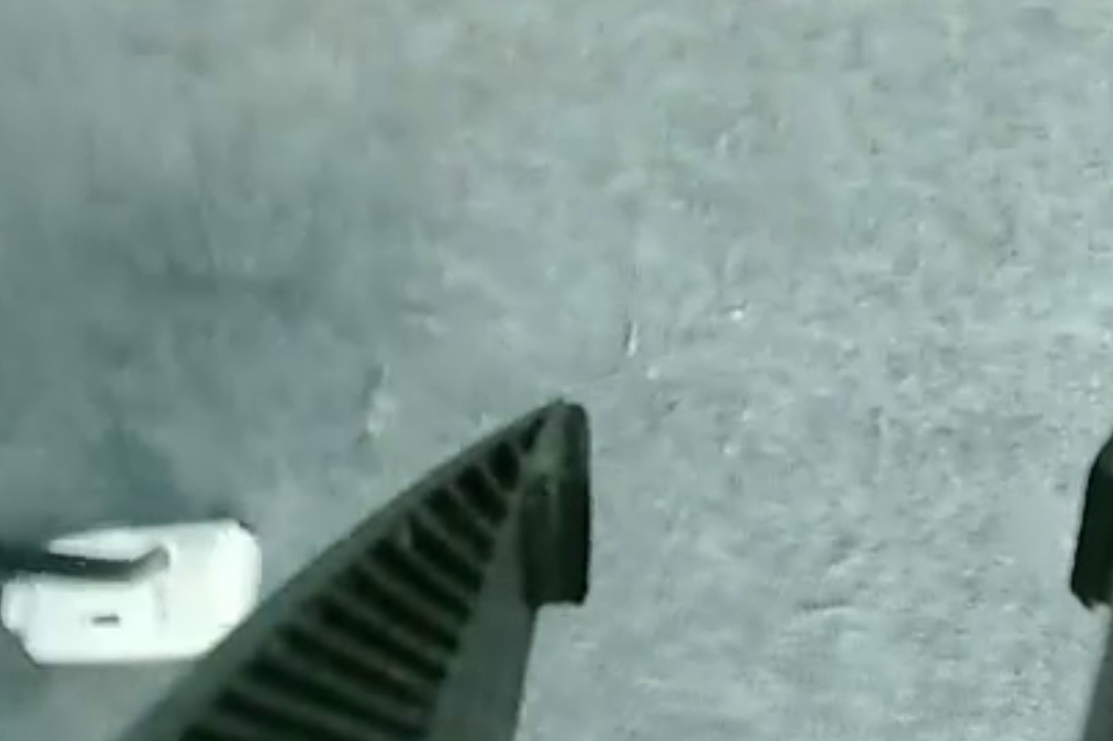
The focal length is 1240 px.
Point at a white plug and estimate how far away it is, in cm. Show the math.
Pixel: (183, 607)
Edges: (0, 605), (261, 585)
Size in pixels = √((261 - 0)² + (605 - 585)²) = 262 px
Real size ≈ 6.2 cm
Distance = focal length · real size / size in pixels = 1240 · 6.2 / 262 = 29.3 cm
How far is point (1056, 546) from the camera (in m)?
0.325
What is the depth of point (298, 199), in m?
0.348
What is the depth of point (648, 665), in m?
0.306
